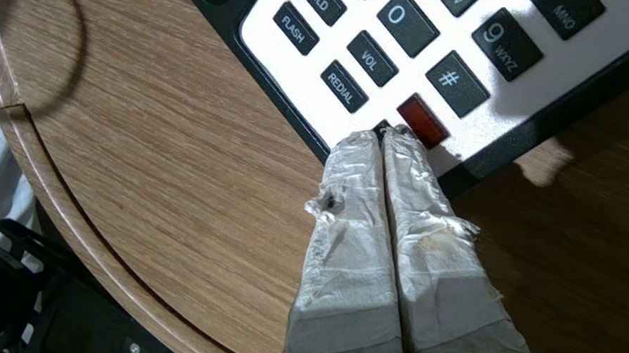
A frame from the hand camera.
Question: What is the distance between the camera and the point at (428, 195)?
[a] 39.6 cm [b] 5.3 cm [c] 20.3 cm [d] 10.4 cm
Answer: [d] 10.4 cm

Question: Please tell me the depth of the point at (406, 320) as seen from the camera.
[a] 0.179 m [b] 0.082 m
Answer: [b] 0.082 m

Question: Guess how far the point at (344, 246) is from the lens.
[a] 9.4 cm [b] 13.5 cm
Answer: [a] 9.4 cm

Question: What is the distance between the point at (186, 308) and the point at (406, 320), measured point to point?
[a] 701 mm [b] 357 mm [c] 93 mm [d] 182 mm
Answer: [d] 182 mm

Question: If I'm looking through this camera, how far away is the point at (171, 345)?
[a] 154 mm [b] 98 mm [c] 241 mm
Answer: [c] 241 mm

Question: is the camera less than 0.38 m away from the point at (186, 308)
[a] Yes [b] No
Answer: [a] Yes

